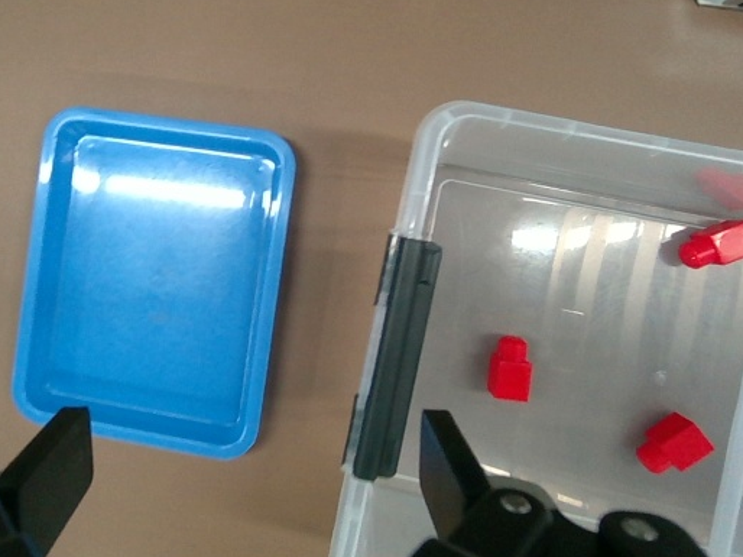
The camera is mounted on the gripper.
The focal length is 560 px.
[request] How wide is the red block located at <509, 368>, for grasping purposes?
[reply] 1.4 inches.
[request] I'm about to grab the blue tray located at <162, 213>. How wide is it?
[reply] 10.4 inches.
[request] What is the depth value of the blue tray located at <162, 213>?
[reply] 23.3 inches.
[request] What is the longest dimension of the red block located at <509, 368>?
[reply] 2.3 inches.
